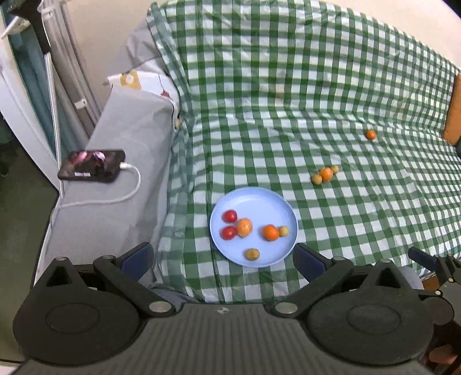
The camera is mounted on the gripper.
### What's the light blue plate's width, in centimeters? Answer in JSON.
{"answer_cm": 19.7}

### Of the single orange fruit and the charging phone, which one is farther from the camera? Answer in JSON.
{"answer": "single orange fruit"}

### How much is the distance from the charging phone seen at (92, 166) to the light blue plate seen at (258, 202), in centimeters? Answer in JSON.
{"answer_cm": 38.2}

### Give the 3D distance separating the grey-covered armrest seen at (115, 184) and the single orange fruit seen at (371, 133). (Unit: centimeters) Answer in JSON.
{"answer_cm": 81.7}

